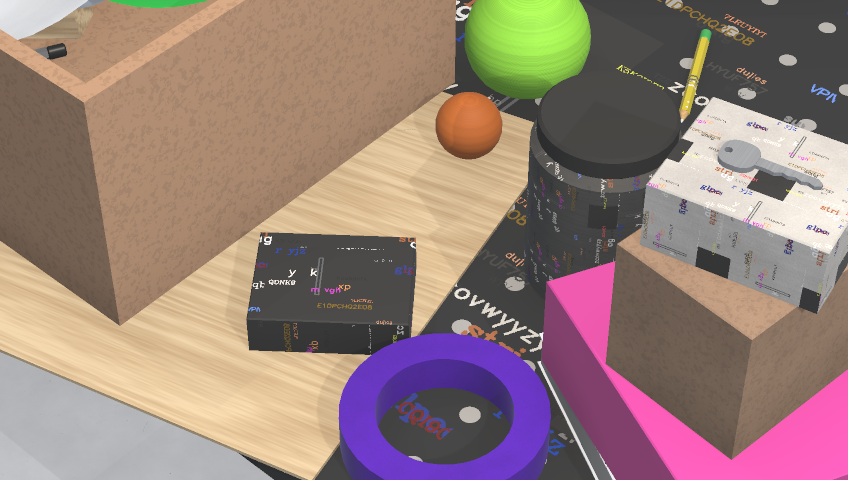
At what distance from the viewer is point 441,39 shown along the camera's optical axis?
1249mm

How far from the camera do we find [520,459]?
3.353 feet

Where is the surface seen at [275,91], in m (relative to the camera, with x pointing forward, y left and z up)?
(1.135, 0.088, 0.088)

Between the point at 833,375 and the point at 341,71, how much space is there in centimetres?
37.1

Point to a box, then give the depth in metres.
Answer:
(753, 207), 0.884 metres

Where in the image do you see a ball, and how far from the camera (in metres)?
(468,125), 1.201 metres

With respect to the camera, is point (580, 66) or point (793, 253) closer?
point (793, 253)

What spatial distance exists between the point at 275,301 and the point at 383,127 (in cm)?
18.9

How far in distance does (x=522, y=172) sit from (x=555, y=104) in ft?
0.482

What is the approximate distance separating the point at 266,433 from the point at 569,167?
0.223 m

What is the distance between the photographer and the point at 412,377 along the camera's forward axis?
1078mm

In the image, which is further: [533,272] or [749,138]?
[533,272]

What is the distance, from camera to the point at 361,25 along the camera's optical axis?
117.2 cm

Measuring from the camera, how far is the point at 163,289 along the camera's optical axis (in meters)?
1.142

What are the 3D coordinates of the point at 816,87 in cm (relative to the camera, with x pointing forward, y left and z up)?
(128.7, -26.3, 10.2)

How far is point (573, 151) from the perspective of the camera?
1052mm

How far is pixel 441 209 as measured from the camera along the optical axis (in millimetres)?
1198

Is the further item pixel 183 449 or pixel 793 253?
pixel 183 449

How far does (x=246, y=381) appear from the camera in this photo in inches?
43.09
